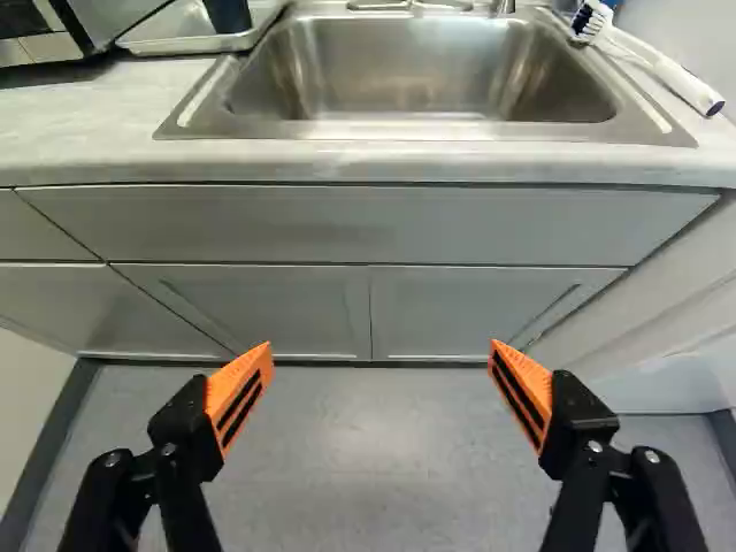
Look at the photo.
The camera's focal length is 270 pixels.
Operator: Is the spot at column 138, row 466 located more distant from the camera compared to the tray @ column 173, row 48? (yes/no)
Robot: No.
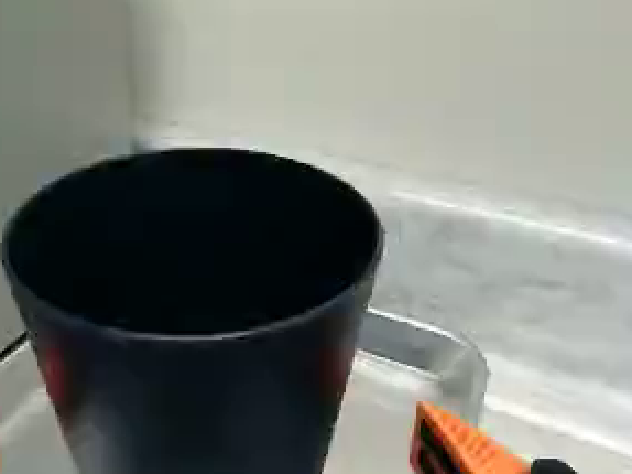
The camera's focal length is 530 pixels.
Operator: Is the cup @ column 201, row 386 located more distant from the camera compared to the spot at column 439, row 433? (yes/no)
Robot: No.
